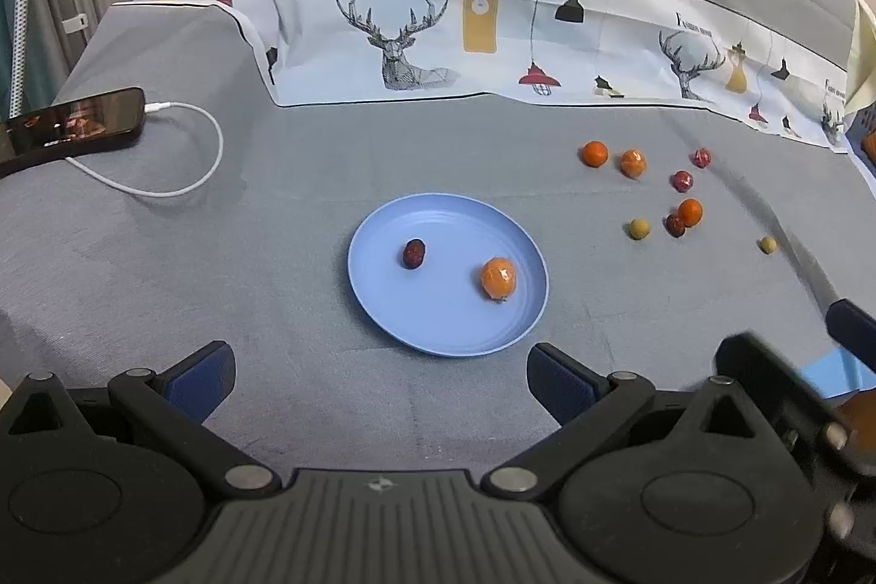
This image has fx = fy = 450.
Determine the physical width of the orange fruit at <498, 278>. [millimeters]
36

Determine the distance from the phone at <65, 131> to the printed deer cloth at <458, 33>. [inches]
24.7

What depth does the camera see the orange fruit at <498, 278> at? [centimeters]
42.1

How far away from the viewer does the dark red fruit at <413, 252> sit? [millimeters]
445

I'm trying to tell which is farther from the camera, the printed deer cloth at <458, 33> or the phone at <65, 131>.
printed deer cloth

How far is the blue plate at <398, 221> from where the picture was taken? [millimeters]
480

